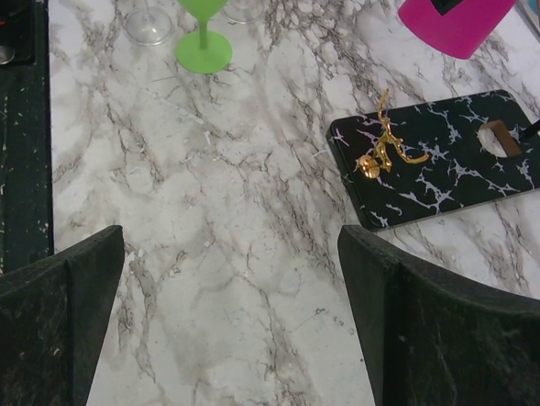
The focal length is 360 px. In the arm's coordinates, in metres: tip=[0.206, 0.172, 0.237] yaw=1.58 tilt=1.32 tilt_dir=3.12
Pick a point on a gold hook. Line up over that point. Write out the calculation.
Gold hook: at (368, 163)
Where the gripper would land: (217, 303)
Gap right in the image ≈ 0.164 m
Gap up in the image ≈ 0.146 m
Image right, in the arm's axes = (cos(yaw), sin(yaw)) = (cos(1.58), sin(1.58)) = (-0.009, 1.000)
Image up, in the arm's axes = (-sin(yaw), cos(yaw)) = (-1.000, -0.009)
Move = gap right × image right + gap up × image up = 0.164 × (-0.009, 1.000) + 0.146 × (-1.000, -0.009) = (-0.147, 0.163) m
New position = tip + move = (0.206, 0.172) + (-0.147, 0.163) = (0.059, 0.335) m
Length of the move = √((-0.147)² + 0.163²) = 0.219 m
Already lined up (within 0.02 m)? 0.219 ≥ 0.02, so no
